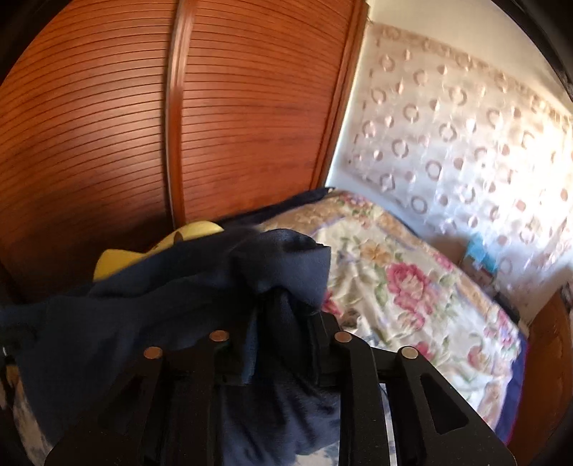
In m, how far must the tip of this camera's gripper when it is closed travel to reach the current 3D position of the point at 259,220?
0.716

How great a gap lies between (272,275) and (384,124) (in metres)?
1.858

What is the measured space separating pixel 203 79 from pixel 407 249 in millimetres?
1043

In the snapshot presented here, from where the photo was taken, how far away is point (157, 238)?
694 mm

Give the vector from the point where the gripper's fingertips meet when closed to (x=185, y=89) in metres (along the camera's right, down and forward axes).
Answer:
(-0.246, -0.418, 0.306)

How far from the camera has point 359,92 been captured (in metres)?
1.496

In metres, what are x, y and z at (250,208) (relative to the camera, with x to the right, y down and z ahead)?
(-0.123, -0.117, 0.887)

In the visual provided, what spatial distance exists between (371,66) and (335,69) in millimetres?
1070

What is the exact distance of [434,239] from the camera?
1.459 meters

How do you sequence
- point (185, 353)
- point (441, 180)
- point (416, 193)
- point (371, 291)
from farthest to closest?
point (416, 193)
point (441, 180)
point (371, 291)
point (185, 353)

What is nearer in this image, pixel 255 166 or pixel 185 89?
pixel 185 89

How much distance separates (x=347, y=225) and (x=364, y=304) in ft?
1.328

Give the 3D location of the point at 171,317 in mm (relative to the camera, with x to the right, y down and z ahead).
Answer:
(-69, 51, 121)

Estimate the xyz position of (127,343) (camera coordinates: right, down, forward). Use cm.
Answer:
(-10.1, 7.1, 10.7)

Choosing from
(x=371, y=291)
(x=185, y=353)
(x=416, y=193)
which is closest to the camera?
(x=185, y=353)

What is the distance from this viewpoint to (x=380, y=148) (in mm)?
1579

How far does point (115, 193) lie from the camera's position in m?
0.502

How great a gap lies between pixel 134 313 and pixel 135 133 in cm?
54.8

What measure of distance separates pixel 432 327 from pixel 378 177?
1392 mm

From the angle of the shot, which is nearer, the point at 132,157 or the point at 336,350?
the point at 336,350

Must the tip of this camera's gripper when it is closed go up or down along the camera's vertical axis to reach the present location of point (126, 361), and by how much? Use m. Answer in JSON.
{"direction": "down", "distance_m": 0.044}

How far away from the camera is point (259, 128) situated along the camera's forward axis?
2.225 ft

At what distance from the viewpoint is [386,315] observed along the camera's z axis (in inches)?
24.75

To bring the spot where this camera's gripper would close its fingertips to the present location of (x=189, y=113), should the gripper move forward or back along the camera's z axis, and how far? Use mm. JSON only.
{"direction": "forward", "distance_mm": 362}

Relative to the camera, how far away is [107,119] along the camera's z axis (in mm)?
369

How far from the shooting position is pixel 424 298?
708mm

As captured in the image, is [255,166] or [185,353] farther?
[255,166]
